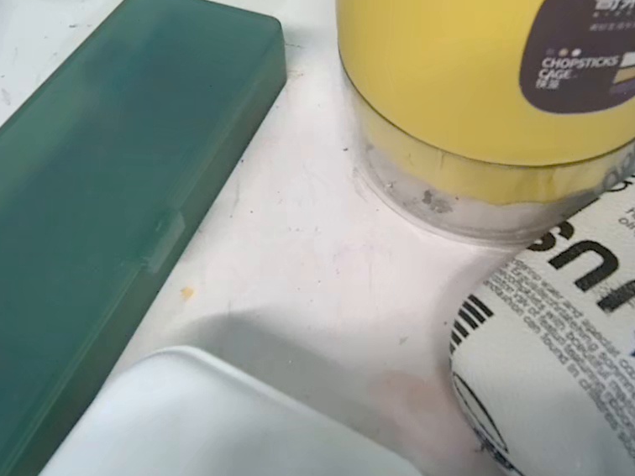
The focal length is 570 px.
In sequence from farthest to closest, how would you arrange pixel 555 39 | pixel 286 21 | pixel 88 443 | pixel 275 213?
1. pixel 286 21
2. pixel 275 213
3. pixel 88 443
4. pixel 555 39

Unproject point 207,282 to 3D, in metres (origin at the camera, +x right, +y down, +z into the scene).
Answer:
(-0.036, 0.013, 0.197)

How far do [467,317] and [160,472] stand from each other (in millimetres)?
84

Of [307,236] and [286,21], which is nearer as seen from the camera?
[307,236]

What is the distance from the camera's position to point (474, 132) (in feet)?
0.475

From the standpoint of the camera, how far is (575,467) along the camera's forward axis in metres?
0.131

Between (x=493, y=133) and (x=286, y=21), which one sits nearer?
(x=493, y=133)

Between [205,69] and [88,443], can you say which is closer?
[88,443]

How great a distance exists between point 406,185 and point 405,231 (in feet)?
0.072

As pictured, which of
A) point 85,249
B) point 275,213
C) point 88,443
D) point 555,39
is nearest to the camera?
point 555,39

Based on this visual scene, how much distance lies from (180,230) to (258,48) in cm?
7.6

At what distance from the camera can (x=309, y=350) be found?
0.181m

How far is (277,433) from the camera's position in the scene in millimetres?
142

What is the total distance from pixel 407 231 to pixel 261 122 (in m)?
0.078

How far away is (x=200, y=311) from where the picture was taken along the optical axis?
0.192m

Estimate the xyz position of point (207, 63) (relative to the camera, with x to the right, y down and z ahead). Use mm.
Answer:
(-41, -64, 219)

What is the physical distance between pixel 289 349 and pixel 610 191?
0.366ft

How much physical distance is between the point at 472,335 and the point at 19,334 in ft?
0.405

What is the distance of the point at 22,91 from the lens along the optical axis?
0.824ft

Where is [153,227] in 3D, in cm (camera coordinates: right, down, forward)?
(-5.0, -0.4, 18.5)

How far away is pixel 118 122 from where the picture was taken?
8.09 inches

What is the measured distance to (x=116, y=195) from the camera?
19.0 centimetres

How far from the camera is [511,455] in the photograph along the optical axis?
5.47 inches
